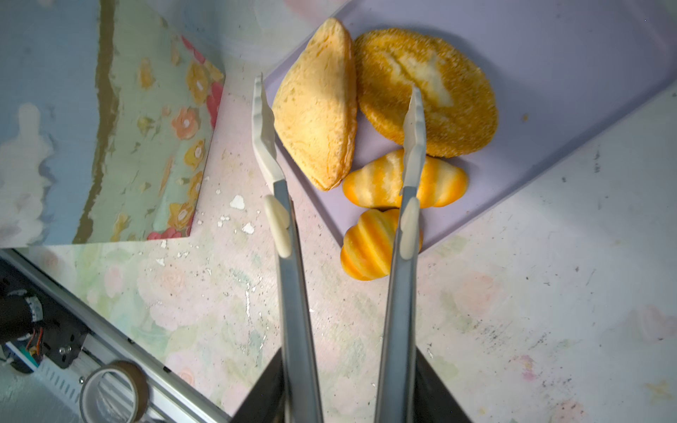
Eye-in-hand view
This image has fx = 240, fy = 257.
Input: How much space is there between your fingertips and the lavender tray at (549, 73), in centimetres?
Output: 33.0 cm.
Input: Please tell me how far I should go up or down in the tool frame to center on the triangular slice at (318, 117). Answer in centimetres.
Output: Up 6.6 cm.
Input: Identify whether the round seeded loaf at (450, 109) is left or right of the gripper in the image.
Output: Right.
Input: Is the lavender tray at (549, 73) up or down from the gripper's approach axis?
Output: Up.
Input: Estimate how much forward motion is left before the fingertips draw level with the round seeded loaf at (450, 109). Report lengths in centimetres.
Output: 17.7 cm.
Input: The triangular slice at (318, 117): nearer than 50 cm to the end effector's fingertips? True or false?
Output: True.
